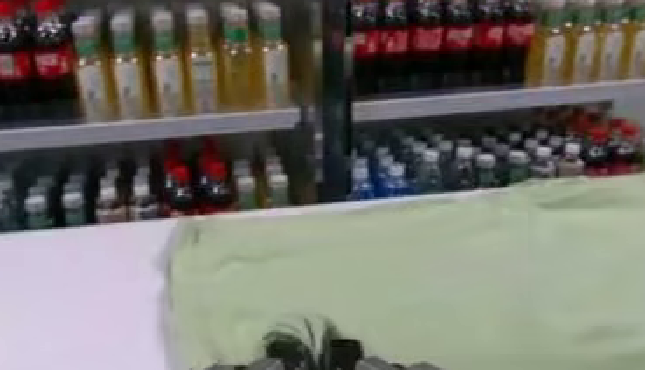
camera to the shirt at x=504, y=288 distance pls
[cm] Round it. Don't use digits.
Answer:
Thirty-eight centimetres
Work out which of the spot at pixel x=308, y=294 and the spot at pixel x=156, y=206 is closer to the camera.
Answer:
The spot at pixel x=308, y=294
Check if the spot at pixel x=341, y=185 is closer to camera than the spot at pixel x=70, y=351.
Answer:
No
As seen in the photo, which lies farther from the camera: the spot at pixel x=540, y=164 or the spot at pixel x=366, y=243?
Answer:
The spot at pixel x=540, y=164
